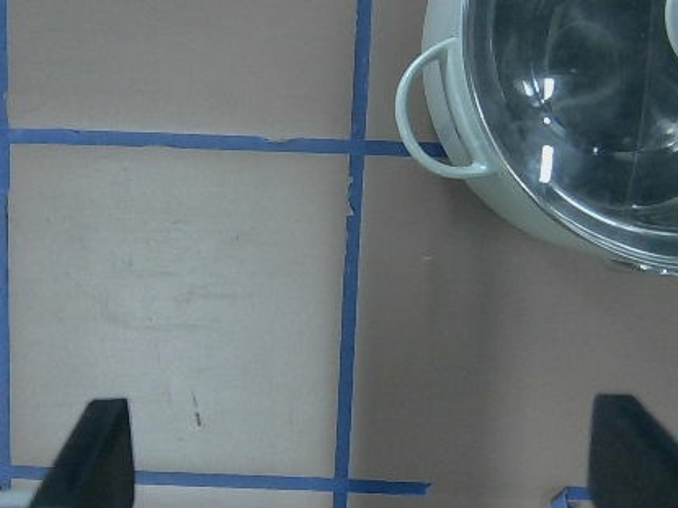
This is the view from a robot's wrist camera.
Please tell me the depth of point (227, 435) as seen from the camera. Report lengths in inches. The depth is 20.2 inches.
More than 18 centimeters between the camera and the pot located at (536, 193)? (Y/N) Y.
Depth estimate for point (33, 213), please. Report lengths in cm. Roughly 49.5 centimeters.
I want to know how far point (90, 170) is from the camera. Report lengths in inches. Its depth is about 19.5 inches.
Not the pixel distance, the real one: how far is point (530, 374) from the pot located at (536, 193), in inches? They're about 7.0 inches apart.
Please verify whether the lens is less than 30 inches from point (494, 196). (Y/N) Y.
